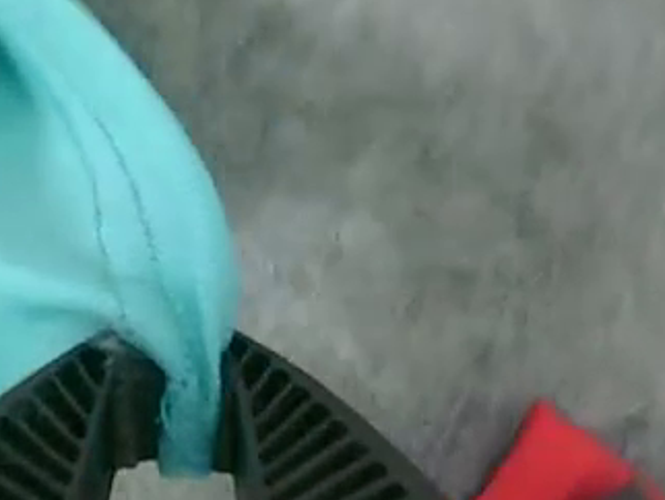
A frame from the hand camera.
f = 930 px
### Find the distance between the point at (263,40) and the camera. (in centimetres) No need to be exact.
Somewhere near 25 centimetres.

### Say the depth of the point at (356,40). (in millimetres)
That's 255 millimetres.

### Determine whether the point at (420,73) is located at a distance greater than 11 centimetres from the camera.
yes

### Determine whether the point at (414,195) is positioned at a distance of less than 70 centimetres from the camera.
yes

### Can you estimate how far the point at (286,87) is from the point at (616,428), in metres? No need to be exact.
Just about 0.14 metres.

